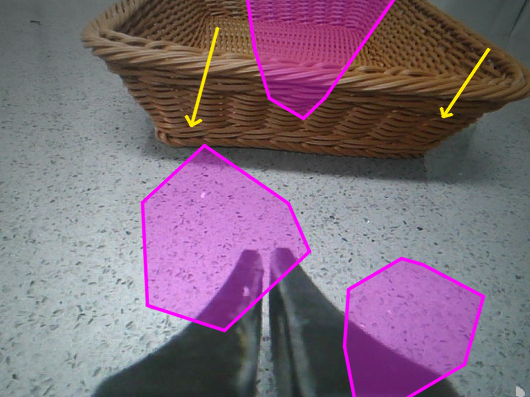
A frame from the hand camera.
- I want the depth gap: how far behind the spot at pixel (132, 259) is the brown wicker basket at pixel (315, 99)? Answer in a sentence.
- Along the optical axis, the brown wicker basket at pixel (315, 99) lies beyond the spot at pixel (132, 259) by 0.033 metres.
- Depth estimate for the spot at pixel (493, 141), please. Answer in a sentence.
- As far as I can tell, the spot at pixel (493, 141) is 0.303 metres from the camera.
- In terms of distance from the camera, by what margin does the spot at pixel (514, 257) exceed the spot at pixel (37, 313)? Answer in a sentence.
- The distance from the camera to the spot at pixel (514, 257) minus the distance to the spot at pixel (37, 313) comes out to 0.049 metres.
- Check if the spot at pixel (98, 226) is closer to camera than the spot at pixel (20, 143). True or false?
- True
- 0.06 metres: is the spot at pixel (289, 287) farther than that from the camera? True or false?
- True
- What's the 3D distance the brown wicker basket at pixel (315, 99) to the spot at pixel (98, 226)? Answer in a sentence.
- The brown wicker basket at pixel (315, 99) and the spot at pixel (98, 226) are 0.124 metres apart.
